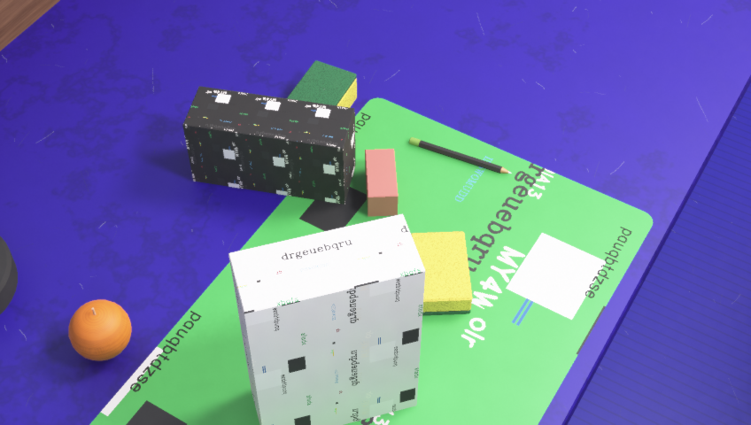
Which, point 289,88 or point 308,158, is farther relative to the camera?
point 289,88

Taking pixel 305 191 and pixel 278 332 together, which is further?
pixel 305 191

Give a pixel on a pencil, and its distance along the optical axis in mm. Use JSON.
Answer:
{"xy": [458, 156], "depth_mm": 1290}

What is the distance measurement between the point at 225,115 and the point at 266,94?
0.537 ft

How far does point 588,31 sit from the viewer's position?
144.0 cm

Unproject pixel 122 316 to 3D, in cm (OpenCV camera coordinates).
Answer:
(-25.2, 10.4, 110.3)

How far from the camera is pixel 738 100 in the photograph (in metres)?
1.36

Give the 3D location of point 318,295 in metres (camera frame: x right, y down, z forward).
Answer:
(-0.046, 0.067, 0.900)

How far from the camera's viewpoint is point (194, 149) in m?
1.23

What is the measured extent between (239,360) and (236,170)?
232mm

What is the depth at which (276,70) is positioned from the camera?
1.39 meters

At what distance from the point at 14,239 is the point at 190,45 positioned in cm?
35.4

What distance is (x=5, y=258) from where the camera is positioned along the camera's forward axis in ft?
3.81

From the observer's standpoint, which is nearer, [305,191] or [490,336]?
[490,336]

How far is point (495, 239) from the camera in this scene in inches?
48.12

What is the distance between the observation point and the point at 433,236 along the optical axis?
1.19m

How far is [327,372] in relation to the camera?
3.260 ft

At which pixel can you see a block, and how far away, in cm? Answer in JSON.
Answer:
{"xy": [381, 182], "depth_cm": 122.7}

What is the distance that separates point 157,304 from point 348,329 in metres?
0.30
